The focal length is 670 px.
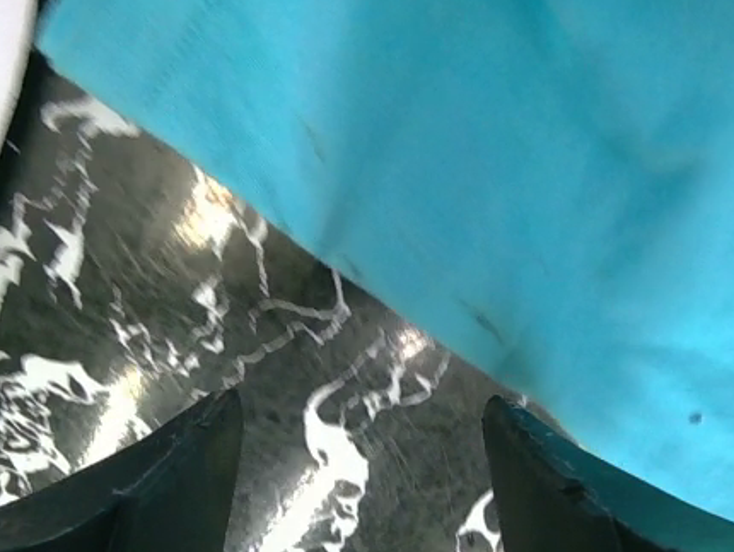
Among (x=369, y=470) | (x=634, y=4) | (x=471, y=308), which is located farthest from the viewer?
(x=369, y=470)

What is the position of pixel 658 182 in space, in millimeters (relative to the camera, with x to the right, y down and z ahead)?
(59, -19, 136)

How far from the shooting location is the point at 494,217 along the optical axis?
0.470 feet

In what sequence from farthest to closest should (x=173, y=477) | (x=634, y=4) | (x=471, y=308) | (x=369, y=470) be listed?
(x=369, y=470) → (x=471, y=308) → (x=634, y=4) → (x=173, y=477)

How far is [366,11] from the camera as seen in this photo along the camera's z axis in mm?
130

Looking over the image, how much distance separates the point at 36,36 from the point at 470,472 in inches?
5.71

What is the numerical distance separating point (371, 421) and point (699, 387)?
81mm

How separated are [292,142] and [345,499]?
10.3 centimetres

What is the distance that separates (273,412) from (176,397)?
27 millimetres

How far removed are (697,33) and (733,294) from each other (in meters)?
0.055

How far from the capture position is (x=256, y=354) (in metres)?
0.171

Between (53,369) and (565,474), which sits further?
(53,369)

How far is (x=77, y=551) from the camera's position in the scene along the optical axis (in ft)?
0.215

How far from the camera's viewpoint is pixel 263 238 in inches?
6.20

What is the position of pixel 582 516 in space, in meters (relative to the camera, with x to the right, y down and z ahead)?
(0.029, 0.032, 0.086)

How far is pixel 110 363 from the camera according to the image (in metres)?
0.179

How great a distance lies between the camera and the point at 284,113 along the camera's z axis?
140mm

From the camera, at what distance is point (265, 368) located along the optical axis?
17.2cm

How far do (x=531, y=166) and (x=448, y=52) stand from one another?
2.9 centimetres

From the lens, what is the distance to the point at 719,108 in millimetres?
129

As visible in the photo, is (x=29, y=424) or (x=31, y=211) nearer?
(x=31, y=211)

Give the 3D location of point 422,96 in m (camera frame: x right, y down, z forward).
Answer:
(0.011, -0.035, 0.134)

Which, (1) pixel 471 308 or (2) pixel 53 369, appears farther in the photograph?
(2) pixel 53 369
